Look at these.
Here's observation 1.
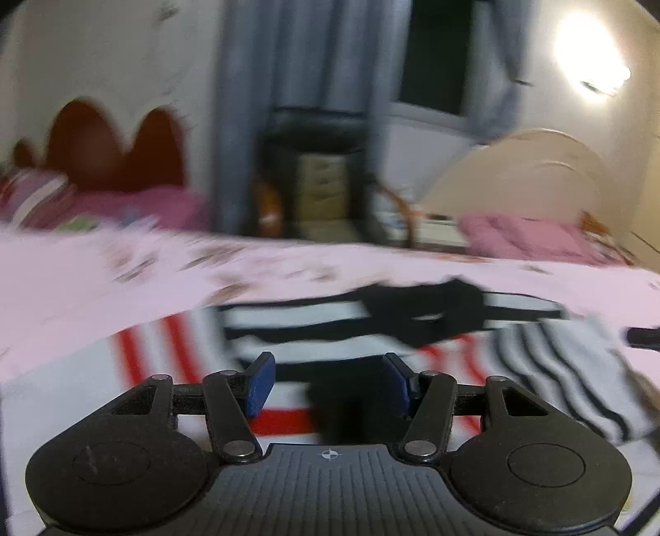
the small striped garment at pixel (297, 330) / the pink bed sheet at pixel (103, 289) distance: 0.196 metres
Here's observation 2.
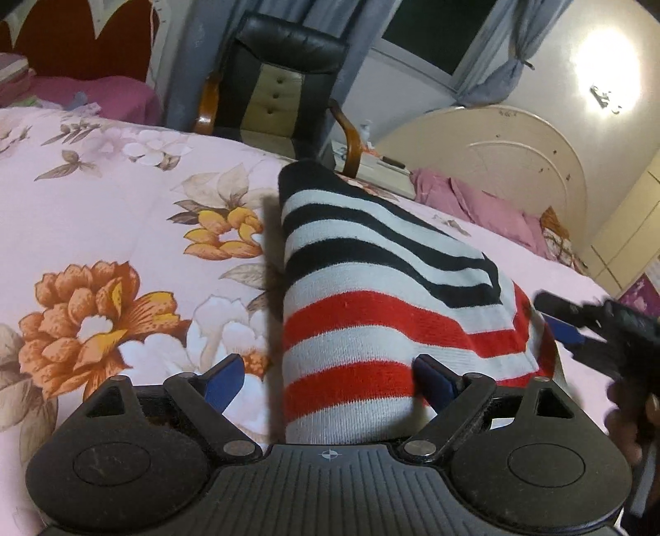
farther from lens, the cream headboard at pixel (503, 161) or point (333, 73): the cream headboard at pixel (503, 161)
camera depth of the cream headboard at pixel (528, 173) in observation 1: 1.448 metres
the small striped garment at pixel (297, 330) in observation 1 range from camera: 0.233 metres
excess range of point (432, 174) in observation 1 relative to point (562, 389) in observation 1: 1.324 metres
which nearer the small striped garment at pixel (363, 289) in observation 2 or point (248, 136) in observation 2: the small striped garment at pixel (363, 289) in observation 2
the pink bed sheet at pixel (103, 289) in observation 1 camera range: 0.239 metres
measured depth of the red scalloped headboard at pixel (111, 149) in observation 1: 1.150 metres
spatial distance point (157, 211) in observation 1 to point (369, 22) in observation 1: 1.248 metres
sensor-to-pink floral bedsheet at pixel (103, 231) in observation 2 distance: 0.159 metres
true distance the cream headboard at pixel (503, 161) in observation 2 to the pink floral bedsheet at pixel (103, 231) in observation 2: 1.873 metres
